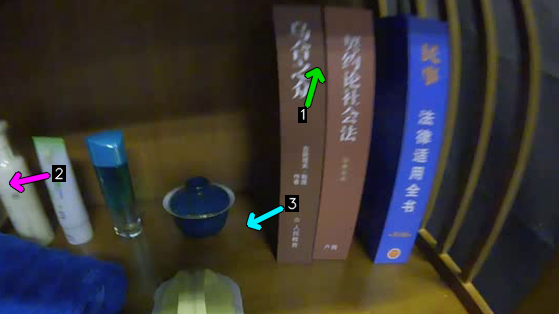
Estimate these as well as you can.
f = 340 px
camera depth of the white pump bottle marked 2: 0.28 metres.
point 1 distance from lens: 0.25 metres.
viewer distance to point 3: 0.38 metres.
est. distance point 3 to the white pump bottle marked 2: 0.27 metres.
